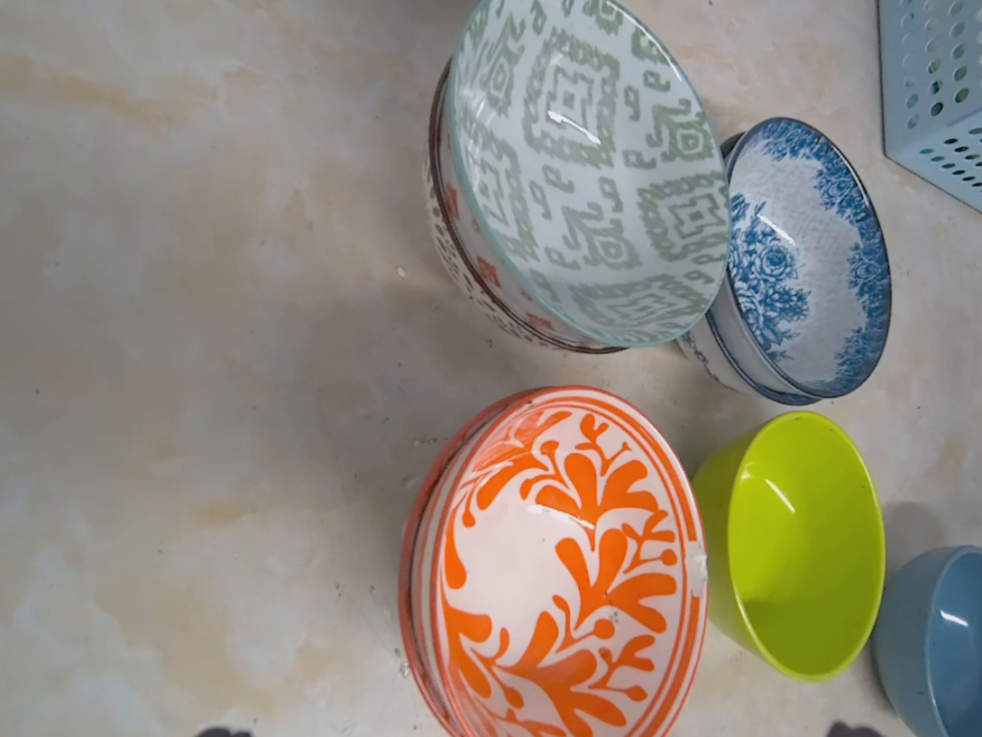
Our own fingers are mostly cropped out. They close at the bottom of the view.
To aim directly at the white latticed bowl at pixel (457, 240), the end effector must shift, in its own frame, up.
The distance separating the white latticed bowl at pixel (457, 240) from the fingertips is 137 millimeters.
